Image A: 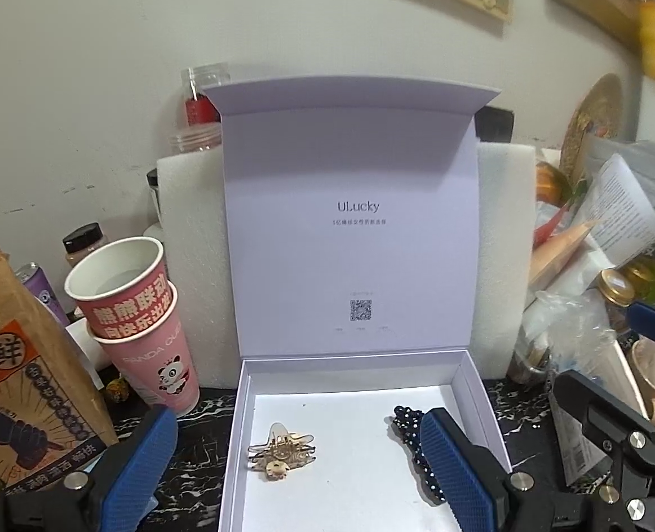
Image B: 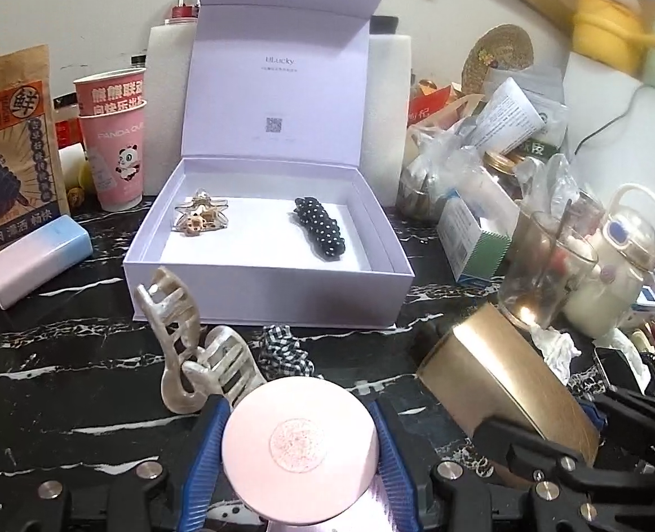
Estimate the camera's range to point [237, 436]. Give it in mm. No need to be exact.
Somewhere near 93 millimeters.
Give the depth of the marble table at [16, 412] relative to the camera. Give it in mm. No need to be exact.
Its depth is about 156 millimeters.
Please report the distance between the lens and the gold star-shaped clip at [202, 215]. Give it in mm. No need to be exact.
Around 357 millimeters.
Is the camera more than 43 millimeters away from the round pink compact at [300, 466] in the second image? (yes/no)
yes
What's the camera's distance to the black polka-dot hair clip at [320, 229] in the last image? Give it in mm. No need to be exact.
Roughly 364 millimeters.
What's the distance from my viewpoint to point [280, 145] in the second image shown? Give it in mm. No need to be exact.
Maybe 412 millimeters.
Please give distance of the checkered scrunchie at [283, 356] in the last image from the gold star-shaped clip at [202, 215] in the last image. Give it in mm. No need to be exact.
I'd say 213 millimeters.
